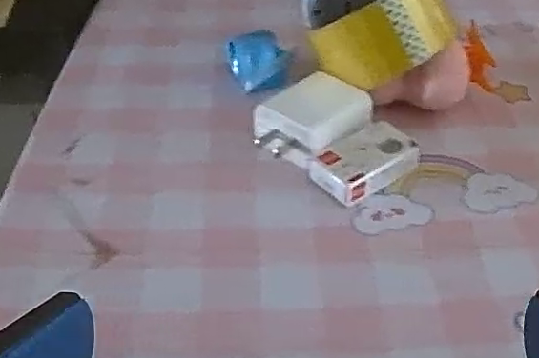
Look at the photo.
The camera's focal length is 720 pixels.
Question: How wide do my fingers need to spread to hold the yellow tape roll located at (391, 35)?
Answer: Approximately 1.7 inches.

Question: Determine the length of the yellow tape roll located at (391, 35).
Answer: 3.1 inches, roughly.

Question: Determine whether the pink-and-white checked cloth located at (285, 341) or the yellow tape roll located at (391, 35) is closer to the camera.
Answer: It's the pink-and-white checked cloth.

